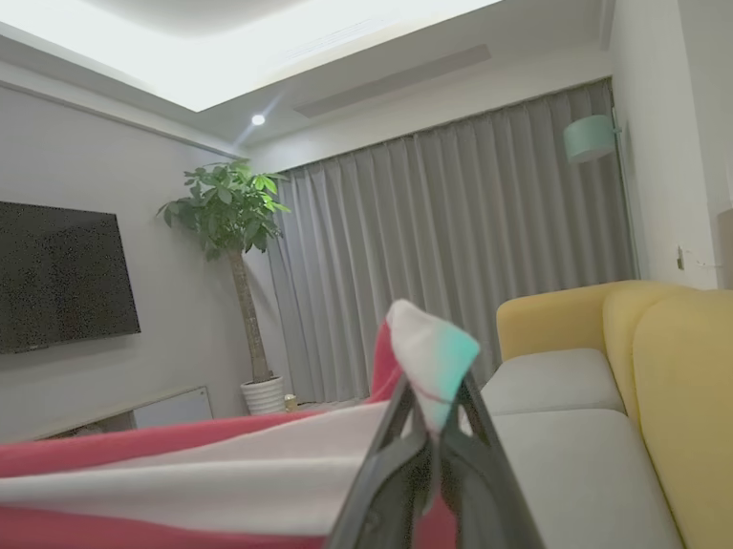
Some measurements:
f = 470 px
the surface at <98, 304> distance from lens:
2.78 m.
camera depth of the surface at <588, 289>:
2.61 m.
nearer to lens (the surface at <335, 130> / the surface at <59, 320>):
The surface at <59, 320>.
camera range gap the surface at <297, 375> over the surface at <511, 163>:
0.73 m.
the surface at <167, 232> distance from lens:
3.50 m.
